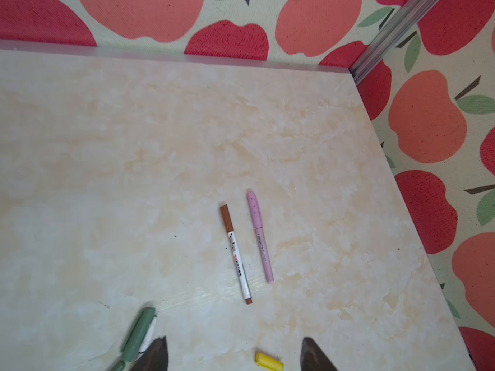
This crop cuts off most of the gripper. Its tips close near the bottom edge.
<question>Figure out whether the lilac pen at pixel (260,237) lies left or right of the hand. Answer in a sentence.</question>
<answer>For alignment with the lilac pen at pixel (260,237), the direction of travel is right.</answer>
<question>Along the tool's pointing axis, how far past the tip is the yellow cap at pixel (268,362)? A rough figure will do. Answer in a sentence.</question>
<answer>The gripper's remaining advance to be level with the yellow cap at pixel (268,362) is 14 cm.</answer>
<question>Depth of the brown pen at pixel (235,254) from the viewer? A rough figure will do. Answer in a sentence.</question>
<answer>Seen from the camera, the brown pen at pixel (235,254) lies at a depth of 36 cm.</answer>
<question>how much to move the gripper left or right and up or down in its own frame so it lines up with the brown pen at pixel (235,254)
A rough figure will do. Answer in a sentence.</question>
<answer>It's 1 cm right and 13 cm down in the gripper's frame.</answer>
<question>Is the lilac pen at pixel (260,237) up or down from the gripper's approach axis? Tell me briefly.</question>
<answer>Go down.</answer>
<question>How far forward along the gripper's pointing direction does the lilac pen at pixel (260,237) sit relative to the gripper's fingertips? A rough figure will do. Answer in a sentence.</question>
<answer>Only counting the approach direction, the lilac pen at pixel (260,237) is forward of the fingertip plane by 26 cm.</answer>
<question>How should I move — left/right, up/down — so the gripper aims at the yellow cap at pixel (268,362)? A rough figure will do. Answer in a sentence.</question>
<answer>Depth aside, aligning with the yellow cap at pixel (268,362) needs a move of 5 cm right and 23 cm down.</answer>
